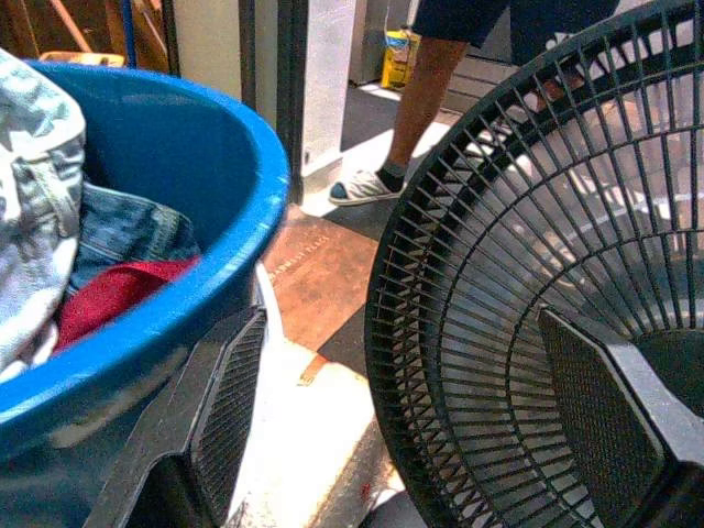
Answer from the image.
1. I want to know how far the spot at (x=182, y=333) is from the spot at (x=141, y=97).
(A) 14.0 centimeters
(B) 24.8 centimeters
(B) 24.8 centimeters
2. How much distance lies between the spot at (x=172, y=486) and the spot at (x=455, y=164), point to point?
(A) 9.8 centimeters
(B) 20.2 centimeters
(B) 20.2 centimeters
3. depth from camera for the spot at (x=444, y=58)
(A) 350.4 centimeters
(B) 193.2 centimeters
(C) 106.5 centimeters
(C) 106.5 centimeters
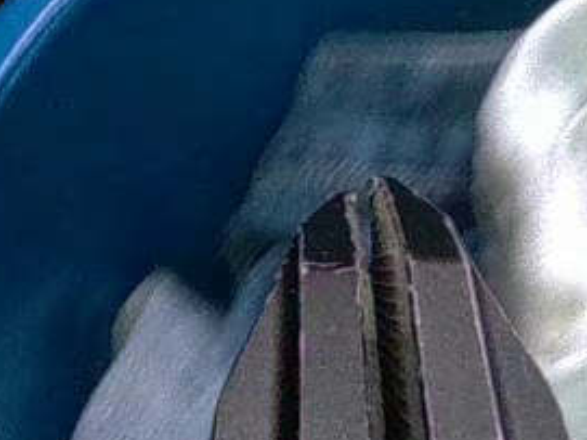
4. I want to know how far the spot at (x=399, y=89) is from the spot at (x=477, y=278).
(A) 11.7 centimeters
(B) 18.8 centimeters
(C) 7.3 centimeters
(B) 18.8 centimeters
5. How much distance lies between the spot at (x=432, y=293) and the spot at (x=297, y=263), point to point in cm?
1.5 centimeters
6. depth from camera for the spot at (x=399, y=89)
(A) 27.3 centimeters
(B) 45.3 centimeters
(A) 27.3 centimeters
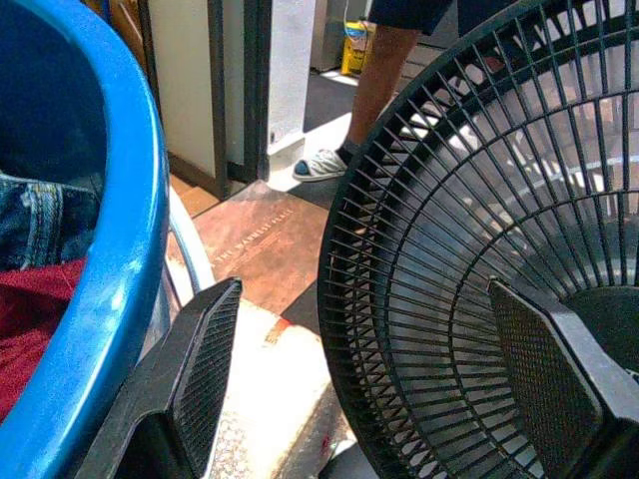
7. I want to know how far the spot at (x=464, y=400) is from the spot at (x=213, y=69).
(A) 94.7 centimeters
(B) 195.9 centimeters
(A) 94.7 centimeters
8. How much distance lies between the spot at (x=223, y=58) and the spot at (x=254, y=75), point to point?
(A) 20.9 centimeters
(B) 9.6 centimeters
(B) 9.6 centimeters
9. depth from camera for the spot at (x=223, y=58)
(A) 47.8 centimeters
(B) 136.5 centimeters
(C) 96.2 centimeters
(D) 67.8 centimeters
(C) 96.2 centimeters
